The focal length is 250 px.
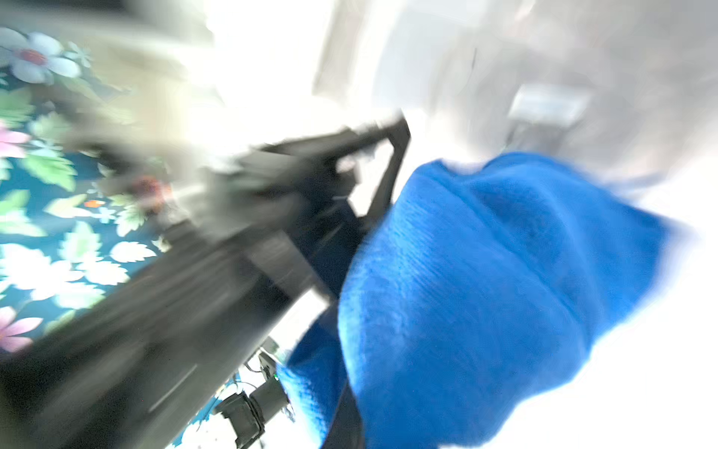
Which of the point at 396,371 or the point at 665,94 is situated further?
the point at 665,94

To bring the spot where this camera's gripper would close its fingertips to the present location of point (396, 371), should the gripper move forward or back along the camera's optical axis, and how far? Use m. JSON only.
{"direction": "back", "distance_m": 0.023}

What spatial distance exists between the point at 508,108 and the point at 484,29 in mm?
51

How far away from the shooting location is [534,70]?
154 mm

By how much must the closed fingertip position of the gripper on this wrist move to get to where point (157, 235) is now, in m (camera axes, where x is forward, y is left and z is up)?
(0.550, 0.543, 0.013)

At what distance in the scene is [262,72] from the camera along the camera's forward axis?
1.080 feet

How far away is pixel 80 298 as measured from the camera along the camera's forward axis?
54.7 centimetres

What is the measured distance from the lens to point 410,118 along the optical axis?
0.213 m

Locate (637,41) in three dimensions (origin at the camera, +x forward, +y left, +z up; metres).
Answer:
(0.126, -0.136, 0.083)

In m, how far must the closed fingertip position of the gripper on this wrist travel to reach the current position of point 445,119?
0.170

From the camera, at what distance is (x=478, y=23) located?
16.6cm

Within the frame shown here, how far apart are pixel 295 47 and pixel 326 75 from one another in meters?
0.057

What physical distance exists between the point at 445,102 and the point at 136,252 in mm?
772

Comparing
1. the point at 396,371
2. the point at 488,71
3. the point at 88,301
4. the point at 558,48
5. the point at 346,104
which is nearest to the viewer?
the point at 396,371

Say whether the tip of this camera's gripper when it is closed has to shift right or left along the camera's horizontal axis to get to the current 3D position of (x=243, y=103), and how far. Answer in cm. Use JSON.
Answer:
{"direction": "left", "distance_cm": 18.9}

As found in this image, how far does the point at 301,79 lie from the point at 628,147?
28.7cm

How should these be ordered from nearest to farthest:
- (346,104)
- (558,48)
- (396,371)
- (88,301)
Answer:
1. (396,371)
2. (558,48)
3. (346,104)
4. (88,301)

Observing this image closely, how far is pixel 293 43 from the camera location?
0.917ft

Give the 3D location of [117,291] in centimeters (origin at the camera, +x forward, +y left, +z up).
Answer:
(8.3, 8.3, -2.2)

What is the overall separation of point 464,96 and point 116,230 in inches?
30.78

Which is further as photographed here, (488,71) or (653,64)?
(488,71)

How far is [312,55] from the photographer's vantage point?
0.267m

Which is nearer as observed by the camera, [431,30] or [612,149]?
[612,149]

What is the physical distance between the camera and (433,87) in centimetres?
19.5

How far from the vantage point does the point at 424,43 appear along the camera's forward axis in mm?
191

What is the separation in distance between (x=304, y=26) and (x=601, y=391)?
386 millimetres

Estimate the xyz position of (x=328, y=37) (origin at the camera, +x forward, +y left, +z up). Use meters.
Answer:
(0.247, 0.039, 0.168)
